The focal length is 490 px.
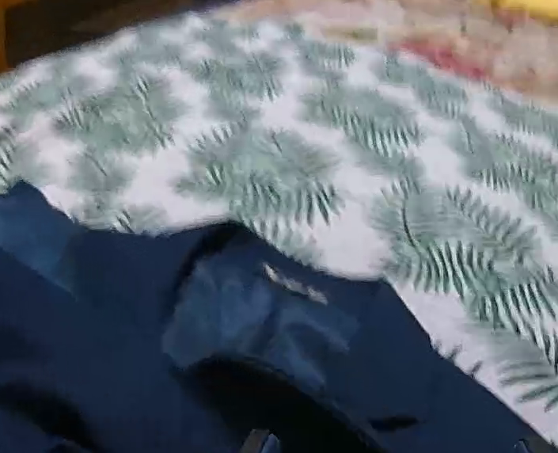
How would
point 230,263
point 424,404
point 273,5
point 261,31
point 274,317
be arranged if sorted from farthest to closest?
1. point 273,5
2. point 261,31
3. point 230,263
4. point 274,317
5. point 424,404

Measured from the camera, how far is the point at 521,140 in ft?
1.905

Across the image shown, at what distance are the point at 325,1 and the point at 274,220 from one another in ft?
3.703

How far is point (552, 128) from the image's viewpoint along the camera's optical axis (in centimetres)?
63.3

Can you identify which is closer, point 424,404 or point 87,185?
point 424,404

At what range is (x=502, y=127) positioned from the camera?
615mm

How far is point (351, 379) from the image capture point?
0.797 ft

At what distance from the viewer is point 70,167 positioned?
459 mm

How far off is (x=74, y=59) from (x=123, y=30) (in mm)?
208

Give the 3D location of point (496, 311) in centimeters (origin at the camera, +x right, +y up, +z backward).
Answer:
(15.0, -5.7, -31.1)

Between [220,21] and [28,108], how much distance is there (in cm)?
55.9

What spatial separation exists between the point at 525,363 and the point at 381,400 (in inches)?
4.39

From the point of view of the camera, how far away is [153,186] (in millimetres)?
434

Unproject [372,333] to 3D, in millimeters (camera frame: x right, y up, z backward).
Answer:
(52, -60, -264)

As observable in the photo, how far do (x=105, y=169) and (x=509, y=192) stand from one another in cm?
40.3

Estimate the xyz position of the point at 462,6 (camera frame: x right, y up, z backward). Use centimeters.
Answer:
(51.6, 70.3, -132.8)

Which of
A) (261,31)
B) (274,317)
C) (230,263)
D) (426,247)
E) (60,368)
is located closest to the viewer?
(60,368)

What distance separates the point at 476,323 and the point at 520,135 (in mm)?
403

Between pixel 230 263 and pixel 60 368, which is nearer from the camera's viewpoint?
pixel 60 368

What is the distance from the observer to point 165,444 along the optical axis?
0.170 m

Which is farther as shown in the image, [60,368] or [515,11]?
[515,11]

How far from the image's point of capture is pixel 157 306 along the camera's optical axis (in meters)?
0.291

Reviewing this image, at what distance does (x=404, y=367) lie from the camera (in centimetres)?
24.4
